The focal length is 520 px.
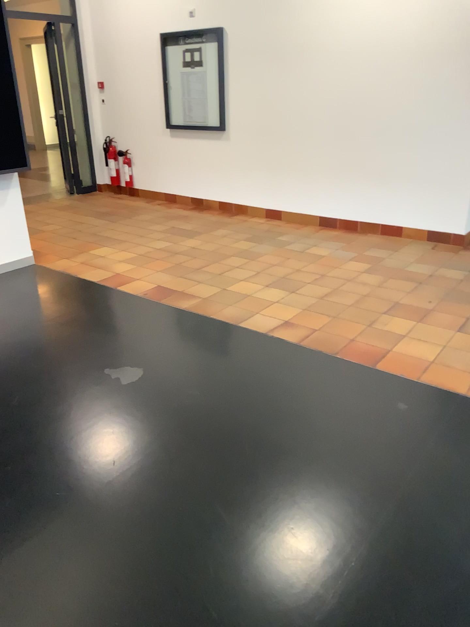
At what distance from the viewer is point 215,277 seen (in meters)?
4.43

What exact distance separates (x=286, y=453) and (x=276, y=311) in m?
1.58

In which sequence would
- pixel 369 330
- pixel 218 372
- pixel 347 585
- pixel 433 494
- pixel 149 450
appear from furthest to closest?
1. pixel 369 330
2. pixel 218 372
3. pixel 149 450
4. pixel 433 494
5. pixel 347 585

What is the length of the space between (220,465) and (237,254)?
3.01m

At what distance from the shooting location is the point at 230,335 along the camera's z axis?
11.1ft

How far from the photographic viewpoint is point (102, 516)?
1.96 meters

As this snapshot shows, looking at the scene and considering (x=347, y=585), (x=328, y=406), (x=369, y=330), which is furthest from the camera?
(x=369, y=330)

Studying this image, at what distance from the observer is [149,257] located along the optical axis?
4.93 m

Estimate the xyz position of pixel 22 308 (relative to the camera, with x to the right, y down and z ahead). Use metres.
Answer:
(-1.57, 0.01, 3.84)

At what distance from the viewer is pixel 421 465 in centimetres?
219

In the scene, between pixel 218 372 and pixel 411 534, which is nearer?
pixel 411 534

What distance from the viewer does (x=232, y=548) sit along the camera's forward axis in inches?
71.7

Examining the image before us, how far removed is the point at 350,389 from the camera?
9.10 ft

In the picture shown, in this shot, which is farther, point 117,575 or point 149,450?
point 149,450

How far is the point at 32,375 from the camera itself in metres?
2.95

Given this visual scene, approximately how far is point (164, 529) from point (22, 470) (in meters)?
0.72

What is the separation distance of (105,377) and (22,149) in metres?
2.39

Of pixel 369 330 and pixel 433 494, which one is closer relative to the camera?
pixel 433 494

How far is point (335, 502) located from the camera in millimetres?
2014

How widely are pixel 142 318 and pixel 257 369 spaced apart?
1.07 m

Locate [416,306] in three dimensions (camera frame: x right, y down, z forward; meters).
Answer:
(1.33, 0.00, 3.80)

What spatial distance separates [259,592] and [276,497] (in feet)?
1.38

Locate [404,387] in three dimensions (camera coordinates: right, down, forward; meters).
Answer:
(0.91, 0.43, 2.78)
